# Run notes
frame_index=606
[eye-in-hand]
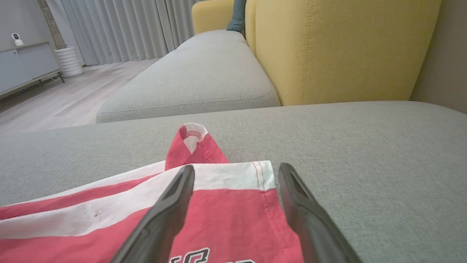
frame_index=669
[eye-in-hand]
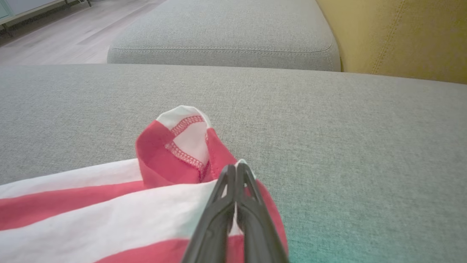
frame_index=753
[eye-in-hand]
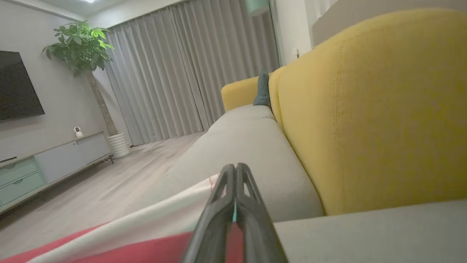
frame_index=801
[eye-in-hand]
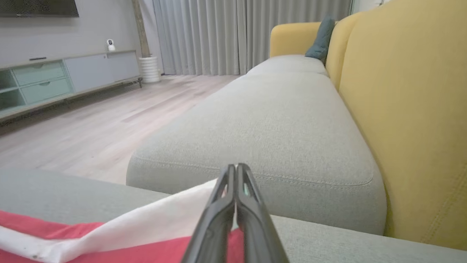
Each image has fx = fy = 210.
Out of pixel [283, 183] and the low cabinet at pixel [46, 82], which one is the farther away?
The low cabinet at pixel [46, 82]
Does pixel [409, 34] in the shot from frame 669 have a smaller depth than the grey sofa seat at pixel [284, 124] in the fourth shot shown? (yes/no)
Yes
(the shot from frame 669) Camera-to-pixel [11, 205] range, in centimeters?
11.6 cm
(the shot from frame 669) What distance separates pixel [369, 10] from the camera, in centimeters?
39.3 cm
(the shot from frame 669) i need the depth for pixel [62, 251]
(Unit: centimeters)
9.1 cm
